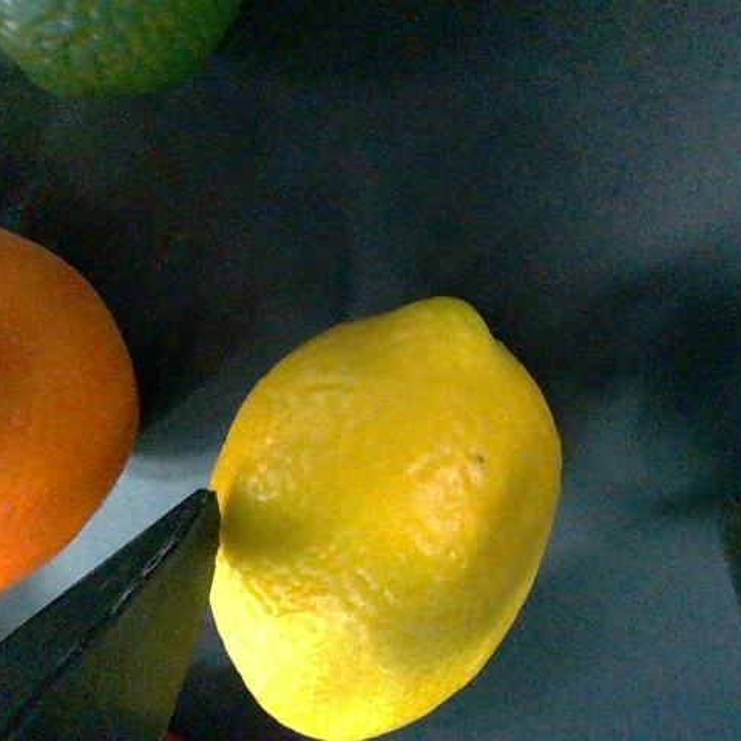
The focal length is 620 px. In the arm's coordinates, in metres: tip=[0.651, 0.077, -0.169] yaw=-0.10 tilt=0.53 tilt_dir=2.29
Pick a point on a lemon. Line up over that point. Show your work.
Lemon: at (383, 517)
Spot straight below the gripper: (463, 515)
Error right in the picture ≈ -0.009 m
Error up in the picture ≈ 0.002 m
Picture right, in the arm's axes = (cos(yaw), sin(yaw)) = (cos(-0.10), sin(-0.10)) = (0.995, -0.100)
Picture up, in the arm's axes = (-sin(yaw), cos(yaw)) = (0.100, 0.995)
Move = error right · picture right + error up · picture up = -0.009 · (0.995, -0.100) + 0.002 · (0.100, 0.995) = (-0.009, 0.003) m
Goal = tip + move = (0.651, 0.077) + (-0.009, 0.003) = (0.642, 0.080) m
Distance to move = √((-0.009)² + 0.003²) = 0.009 m
Already lined up (within 0.02 m)? 0.009 < 0.02, so yes
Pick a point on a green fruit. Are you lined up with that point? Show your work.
Green fruit: at (93, 37)
Spot straight below the gripper: (463, 515)
Error right in the picture ≈ -0.071 m
Error up in the picture ≈ 0.079 m
Picture right, in the arm's axes = (cos(yaw), sin(yaw)) = (cos(-0.10), sin(-0.10)) = (0.995, -0.100)
Picture up, in the arm's axes = (-sin(yaw), cos(yaw)) = (0.100, 0.995)
Move = error right · picture right + error up · picture up = -0.071 · (0.995, -0.100) + 0.079 · (0.100, 0.995) = (-0.063, 0.086) m
Goal = tip + move = (0.651, 0.077) + (-0.063, 0.086) = (0.588, 0.163) m
Distance to move = √((-0.063)² + 0.086²) = 0.107 m
Lined up (within 0.02 m)? 0.107 ≥ 0.02, so no
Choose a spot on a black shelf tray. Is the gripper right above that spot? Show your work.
Black shelf tray: at (661, 233)
Spot straight below the gripper: (463, 515)
Error right in the picture ≈ 0.025 m
Error up in the picture ≈ 0.049 m
Picture right, in the arm's axes = (cos(yaw), sin(yaw)) = (cos(-0.10), sin(-0.10)) = (0.995, -0.100)
Picture up, in the arm's axes = (-sin(yaw), cos(yaw)) = (0.100, 0.995)
Move = error right · picture right + error up · picture up = 0.025 · (0.995, -0.100) + 0.049 · (0.100, 0.995) = (0.030, 0.046) m
Goal = tip + move = (0.651, 0.077) + (0.030, 0.046) = (0.681, 0.123) m
Distance to move = √(0.030² + 0.046²) = 0.055 m
Lined up (within 0.02 m)? 0.055 ≥ 0.02, so no
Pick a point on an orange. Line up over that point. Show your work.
Orange: at (0, 419)
Spot straight below the gripper: (463, 515)
Error right in the picture ≈ -0.091 m
Error up in the picture ≈ 0.009 m
Picture right, in the arm's axes = (cos(yaw), sin(yaw)) = (cos(-0.10), sin(-0.10)) = (0.995, -0.100)
Picture up, in the arm's axes = (-sin(yaw), cos(yaw)) = (0.100, 0.995)
Move = error right · picture right + error up · picture up = -0.091 · (0.995, -0.100) + 0.009 · (0.100, 0.995) = (-0.090, 0.018) m
Goal = tip + move = (0.651, 0.077) + (-0.090, 0.018) = (0.561, 0.095) m
Distance to move = √((-0.090)² + 0.018²) = 0.092 m
Already lined up (within 0.02 m)? 0.092 ≥ 0.02, so no
